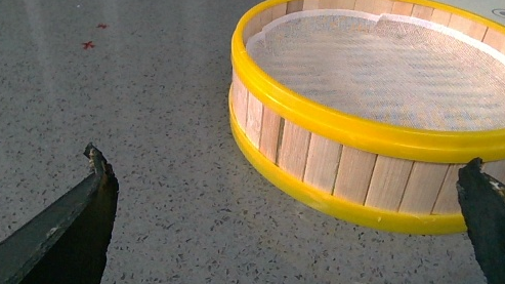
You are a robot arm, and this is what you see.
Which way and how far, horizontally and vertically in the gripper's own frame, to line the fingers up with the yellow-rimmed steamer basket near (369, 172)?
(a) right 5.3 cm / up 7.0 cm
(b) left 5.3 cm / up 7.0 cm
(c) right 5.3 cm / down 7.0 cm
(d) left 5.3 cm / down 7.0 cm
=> (c)
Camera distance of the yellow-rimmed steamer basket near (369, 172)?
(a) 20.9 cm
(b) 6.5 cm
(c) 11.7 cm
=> (a)
